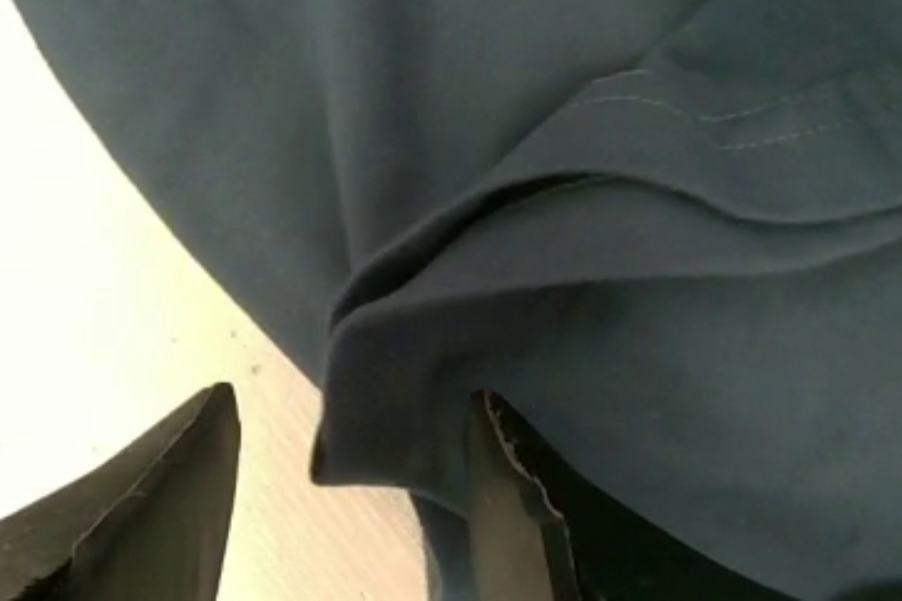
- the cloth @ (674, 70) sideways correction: 5.0 centimetres right
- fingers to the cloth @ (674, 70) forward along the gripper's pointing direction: 4.1 centimetres
